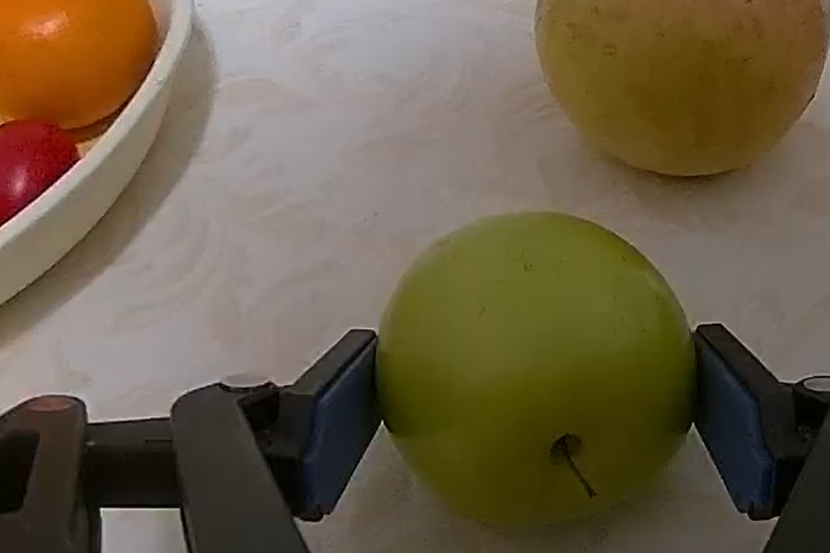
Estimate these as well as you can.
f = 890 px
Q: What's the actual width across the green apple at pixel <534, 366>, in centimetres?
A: 4.9
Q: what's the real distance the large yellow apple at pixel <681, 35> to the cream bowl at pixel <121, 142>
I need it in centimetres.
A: 13.4
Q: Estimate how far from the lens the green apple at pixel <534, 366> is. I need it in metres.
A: 0.123
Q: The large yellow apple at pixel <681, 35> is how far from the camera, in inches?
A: 7.4
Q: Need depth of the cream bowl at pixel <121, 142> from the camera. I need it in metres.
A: 0.199
